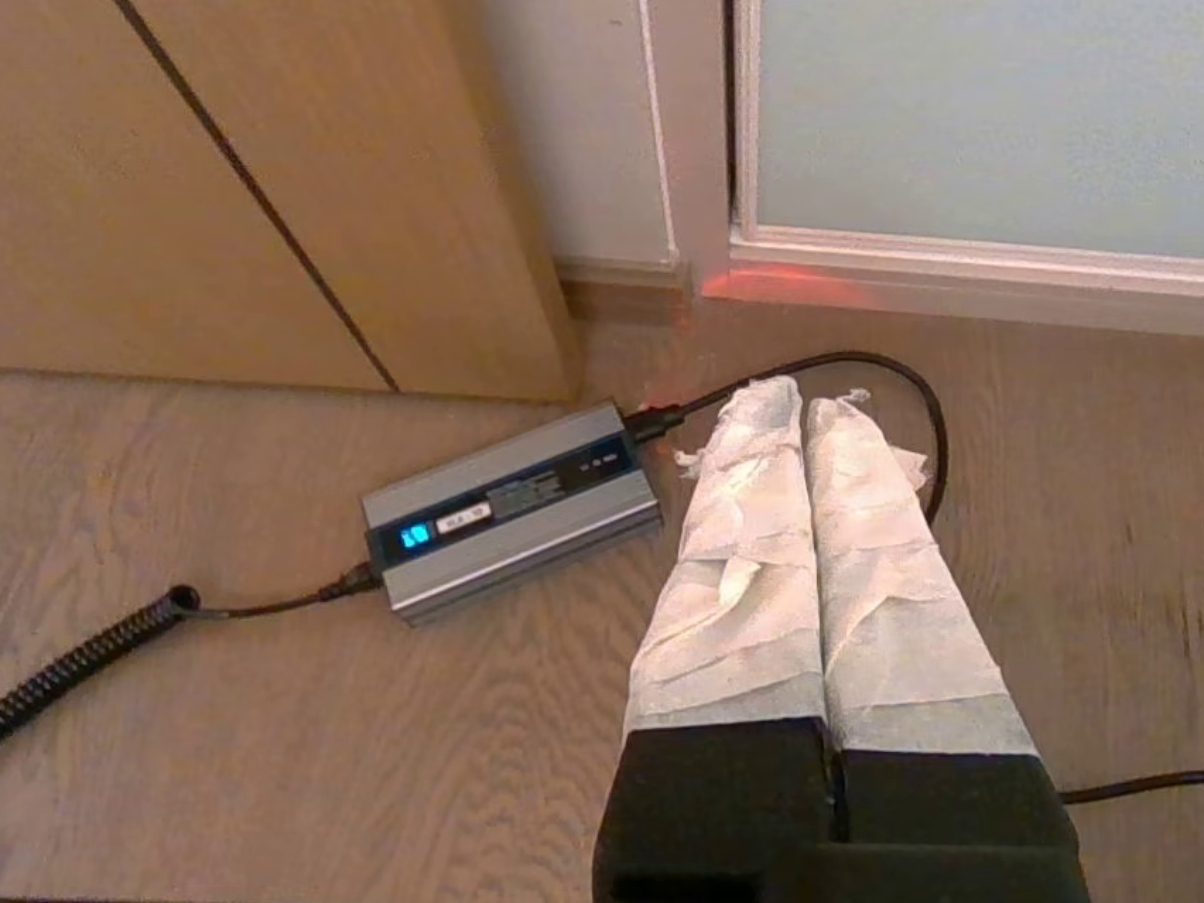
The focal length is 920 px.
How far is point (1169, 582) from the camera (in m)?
0.736
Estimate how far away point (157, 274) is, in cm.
66.3
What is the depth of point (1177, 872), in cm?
64.6
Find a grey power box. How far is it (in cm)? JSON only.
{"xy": [543, 496], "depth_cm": 73.1}
